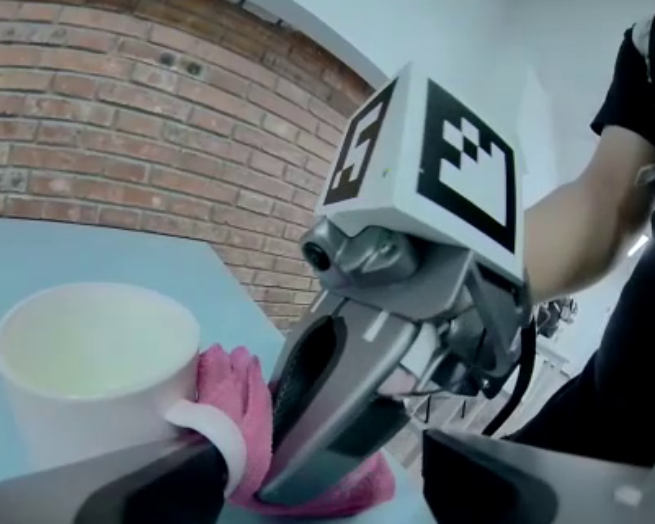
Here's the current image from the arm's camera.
- Tell me how far into the scene the spot at pixel (329, 438) sits, measured from the camera. Give it in mm. Digits only.
= 88
- Determine whether the spot at pixel (363, 320) or the spot at pixel (417, 488) is closer to the camera.
= spot at pixel (363, 320)
- Measure how far the spot at pixel (417, 488) and the spot at pixel (402, 288) are from each other. Give it in mm. Digits only.
= 169
- I'm wondering how far the spot at pixel (165, 281) is from the spot at pixel (329, 438). Give it in mm. Digits only.
= 359
- How far away from the viewer does the spot at pixel (165, 281) sit? Give it in mm. Digits only.
= 339
- What's the distance from my viewpoint to the spot at pixel (402, 288)? Give it in mm. Digits only.
= 106
- How far does the camera sit from the spot at pixel (384, 144)? Give it in mm. Digits only.
= 101
- For this image, determine the depth of the spot at pixel (394, 421). Give it in mm. Digits only.
= 93
